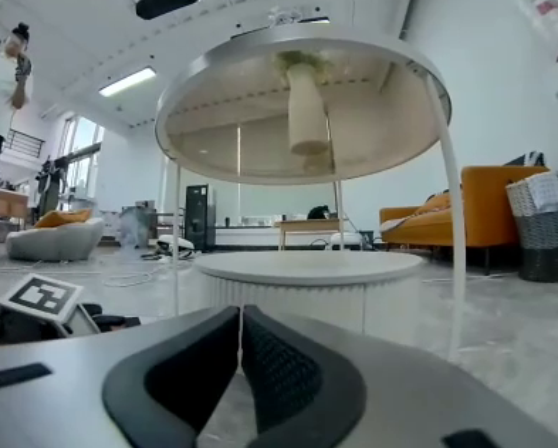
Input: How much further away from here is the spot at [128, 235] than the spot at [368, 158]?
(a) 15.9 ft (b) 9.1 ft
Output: b
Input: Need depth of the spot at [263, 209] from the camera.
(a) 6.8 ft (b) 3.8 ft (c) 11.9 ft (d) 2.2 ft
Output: c
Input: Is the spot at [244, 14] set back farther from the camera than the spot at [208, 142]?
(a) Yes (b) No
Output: a
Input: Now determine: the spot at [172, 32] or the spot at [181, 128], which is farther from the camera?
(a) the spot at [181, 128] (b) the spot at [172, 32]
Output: b
